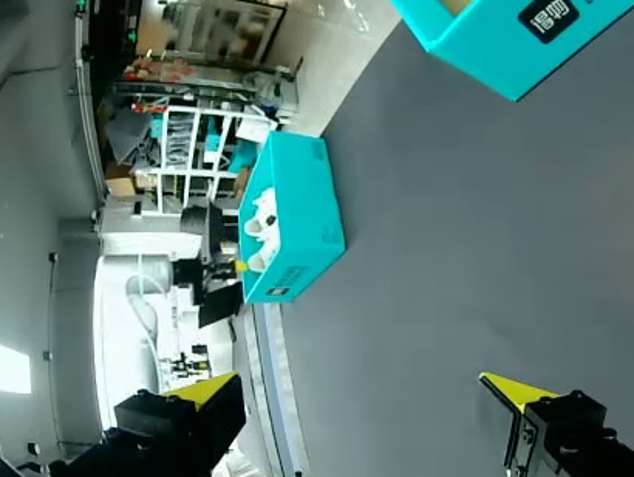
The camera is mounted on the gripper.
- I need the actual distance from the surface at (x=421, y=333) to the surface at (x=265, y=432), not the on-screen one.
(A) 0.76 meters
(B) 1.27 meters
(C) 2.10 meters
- B
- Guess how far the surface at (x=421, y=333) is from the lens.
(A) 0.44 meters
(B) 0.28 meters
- A
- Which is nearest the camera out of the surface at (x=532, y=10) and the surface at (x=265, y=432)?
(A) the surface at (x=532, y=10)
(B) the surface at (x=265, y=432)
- A
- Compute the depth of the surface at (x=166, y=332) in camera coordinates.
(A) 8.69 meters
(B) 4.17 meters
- B
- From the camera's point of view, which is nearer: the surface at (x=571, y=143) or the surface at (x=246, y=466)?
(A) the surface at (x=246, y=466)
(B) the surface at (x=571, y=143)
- B
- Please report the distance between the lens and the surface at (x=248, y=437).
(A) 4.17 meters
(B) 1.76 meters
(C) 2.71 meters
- B
